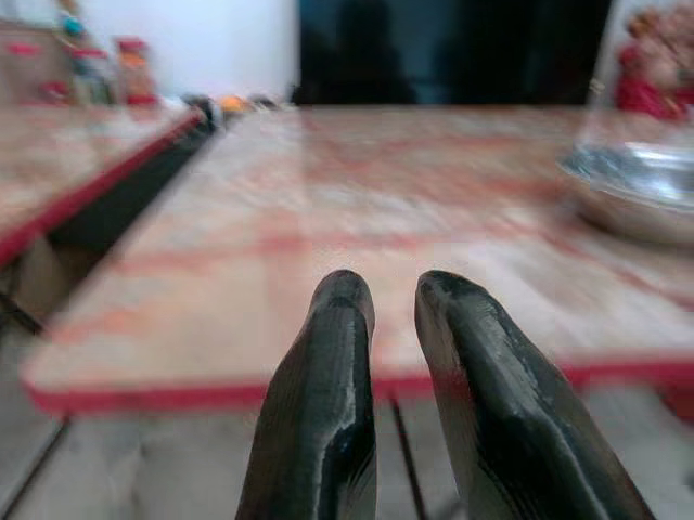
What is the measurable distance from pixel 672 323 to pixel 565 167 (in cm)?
17.1

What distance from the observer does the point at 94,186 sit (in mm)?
493

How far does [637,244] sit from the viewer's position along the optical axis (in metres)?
0.310

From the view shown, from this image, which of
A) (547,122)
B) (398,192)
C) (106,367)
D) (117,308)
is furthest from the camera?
(547,122)

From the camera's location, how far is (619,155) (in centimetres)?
38.2

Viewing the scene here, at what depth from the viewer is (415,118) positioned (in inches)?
30.83

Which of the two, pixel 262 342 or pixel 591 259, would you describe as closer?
pixel 262 342

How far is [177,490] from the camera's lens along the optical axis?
0.943 meters

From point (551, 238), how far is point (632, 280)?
0.063 metres

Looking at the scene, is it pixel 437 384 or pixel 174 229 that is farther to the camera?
pixel 174 229

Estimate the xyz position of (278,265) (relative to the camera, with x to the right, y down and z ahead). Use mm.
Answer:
(-45, 7, 286)

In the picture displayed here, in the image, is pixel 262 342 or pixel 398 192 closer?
pixel 262 342

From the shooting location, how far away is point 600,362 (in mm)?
213

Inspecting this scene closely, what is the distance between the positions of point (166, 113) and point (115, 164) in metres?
0.344

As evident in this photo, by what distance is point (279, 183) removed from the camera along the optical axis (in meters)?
0.440

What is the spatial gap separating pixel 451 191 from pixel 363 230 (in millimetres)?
126

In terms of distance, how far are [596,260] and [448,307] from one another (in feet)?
0.860

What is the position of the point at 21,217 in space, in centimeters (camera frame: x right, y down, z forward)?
(-28.6, -3.3, 38.1)

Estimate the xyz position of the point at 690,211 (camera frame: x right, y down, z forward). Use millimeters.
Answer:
(231, -29, 292)

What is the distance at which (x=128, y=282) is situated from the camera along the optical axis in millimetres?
270

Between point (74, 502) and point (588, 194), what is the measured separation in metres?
1.112

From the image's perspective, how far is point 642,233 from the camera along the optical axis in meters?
0.319

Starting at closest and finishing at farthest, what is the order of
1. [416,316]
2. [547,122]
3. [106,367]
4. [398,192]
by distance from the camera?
[416,316] → [106,367] → [398,192] → [547,122]
